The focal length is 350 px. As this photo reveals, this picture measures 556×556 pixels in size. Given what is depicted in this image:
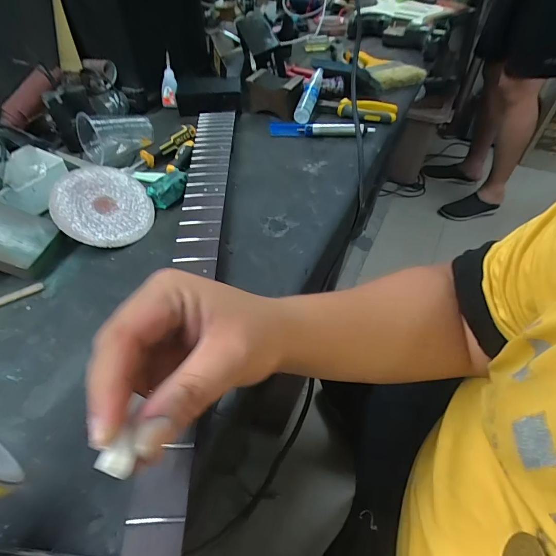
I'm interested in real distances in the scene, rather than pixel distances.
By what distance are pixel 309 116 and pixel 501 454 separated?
57.2 centimetres

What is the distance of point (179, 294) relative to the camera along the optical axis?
0.628 feet

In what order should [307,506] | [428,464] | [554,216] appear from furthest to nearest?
[307,506], [428,464], [554,216]

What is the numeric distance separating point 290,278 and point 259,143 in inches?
11.69

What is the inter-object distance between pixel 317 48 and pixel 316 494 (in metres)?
1.167

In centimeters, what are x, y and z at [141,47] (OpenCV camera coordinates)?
(-24.7, -41.6, 62.5)

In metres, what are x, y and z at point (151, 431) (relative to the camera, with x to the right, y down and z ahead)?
(-0.057, 0.070, 0.157)

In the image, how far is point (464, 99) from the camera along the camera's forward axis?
6.289 feet

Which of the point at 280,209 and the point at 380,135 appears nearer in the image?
the point at 280,209

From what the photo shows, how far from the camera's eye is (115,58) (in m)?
0.628

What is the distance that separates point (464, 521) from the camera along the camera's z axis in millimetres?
272

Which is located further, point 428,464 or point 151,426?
point 428,464

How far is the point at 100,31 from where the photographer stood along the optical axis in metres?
0.597

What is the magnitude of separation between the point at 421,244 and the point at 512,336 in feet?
4.698

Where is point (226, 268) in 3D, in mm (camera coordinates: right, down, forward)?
(-62, -11, 413)

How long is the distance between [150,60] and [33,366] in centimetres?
58.9

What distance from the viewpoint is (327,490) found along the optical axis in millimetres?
902

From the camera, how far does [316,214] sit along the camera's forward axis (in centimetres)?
47.2

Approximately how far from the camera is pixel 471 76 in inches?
71.73

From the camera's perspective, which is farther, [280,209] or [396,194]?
[396,194]

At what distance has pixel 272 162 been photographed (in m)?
0.550

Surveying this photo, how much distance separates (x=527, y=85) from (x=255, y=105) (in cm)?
133.1

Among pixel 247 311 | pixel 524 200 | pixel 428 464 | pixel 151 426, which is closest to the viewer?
pixel 151 426
